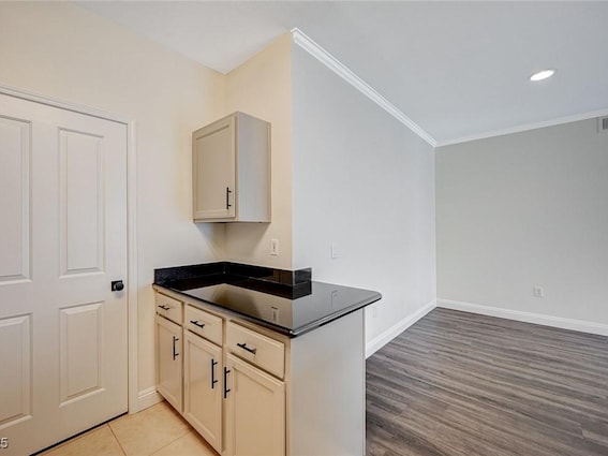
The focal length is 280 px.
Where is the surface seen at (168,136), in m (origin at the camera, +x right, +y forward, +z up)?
(-1.07, 2.13, 0.72)

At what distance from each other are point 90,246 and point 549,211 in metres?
5.15

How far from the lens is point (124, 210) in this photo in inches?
74.6

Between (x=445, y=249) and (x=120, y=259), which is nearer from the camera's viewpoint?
(x=120, y=259)

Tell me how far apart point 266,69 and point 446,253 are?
3.97 meters

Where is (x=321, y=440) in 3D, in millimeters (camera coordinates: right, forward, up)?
(77, 1320, -1008)

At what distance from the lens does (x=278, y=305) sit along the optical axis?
1.49 m

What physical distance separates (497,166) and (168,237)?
451 centimetres

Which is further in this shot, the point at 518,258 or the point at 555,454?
the point at 518,258

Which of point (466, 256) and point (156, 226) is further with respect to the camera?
point (466, 256)

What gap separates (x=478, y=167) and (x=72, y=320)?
512 centimetres

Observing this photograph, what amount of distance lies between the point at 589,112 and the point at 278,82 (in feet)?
13.3

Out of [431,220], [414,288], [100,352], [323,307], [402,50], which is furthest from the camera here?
[431,220]

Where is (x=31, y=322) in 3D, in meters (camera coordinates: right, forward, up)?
(-1.59, 1.53, -0.55)

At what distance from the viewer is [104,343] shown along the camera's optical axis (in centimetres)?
181

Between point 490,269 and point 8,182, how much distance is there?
5310 mm

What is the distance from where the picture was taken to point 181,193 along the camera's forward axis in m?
2.21

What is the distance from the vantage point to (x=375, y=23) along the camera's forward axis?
1.92 meters

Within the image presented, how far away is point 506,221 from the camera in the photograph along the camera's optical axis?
4.15 m

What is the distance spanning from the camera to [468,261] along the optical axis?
4.43 metres

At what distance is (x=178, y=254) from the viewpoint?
7.19 ft

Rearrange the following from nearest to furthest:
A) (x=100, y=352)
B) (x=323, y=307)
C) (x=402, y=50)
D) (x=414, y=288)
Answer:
(x=323, y=307), (x=100, y=352), (x=402, y=50), (x=414, y=288)

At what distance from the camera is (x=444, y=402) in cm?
214
